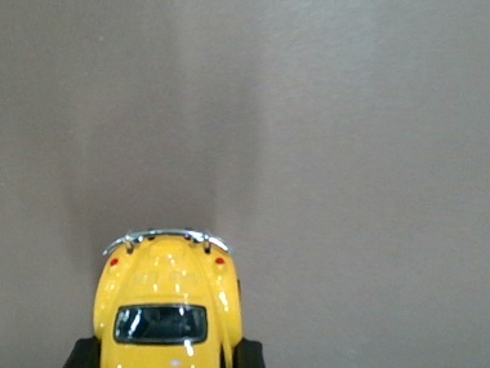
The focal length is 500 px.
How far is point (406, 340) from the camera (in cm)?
20.2
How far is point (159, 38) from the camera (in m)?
0.191
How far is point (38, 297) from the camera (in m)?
0.202
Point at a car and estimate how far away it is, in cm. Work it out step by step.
Pixel: (168, 296)
Edge pixels: (101, 362), (232, 362)
Span in the image = 232 - 101 = 131 px
Actual span ~ 3.8 cm
Distance from the camera = focal length * actual span / span in the image = 500 * 3.8 / 131 = 14.5 cm
